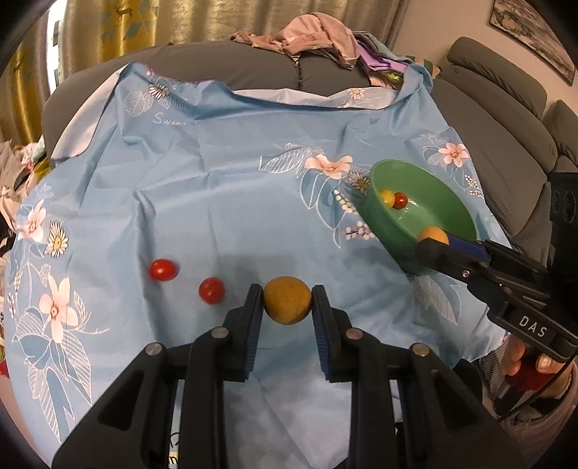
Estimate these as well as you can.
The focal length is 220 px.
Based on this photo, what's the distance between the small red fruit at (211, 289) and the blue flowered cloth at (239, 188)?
6.8 inches
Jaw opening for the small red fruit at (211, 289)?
1.1 inches
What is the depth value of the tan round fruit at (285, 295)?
4.2 inches
